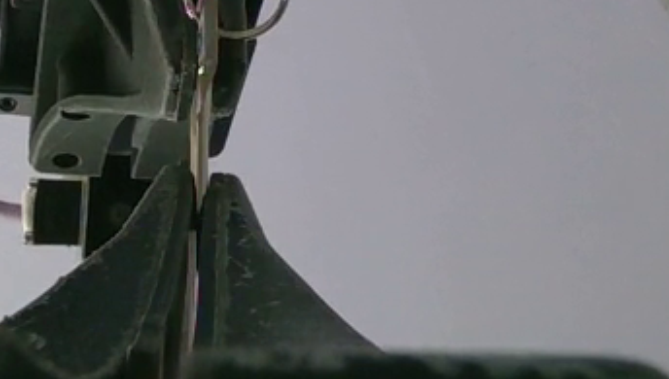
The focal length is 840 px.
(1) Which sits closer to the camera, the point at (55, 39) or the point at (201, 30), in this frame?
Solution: The point at (201, 30).
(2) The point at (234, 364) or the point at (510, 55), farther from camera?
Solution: The point at (510, 55).
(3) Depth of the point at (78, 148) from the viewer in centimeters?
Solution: 23.6 cm.
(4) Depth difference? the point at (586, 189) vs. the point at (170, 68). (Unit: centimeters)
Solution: 60.8 cm.
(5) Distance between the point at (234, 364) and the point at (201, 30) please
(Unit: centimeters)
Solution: 12.1 cm.
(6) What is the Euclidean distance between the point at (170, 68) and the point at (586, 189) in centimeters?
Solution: 65.7 cm.
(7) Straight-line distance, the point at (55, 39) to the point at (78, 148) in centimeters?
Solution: 3.6 cm.
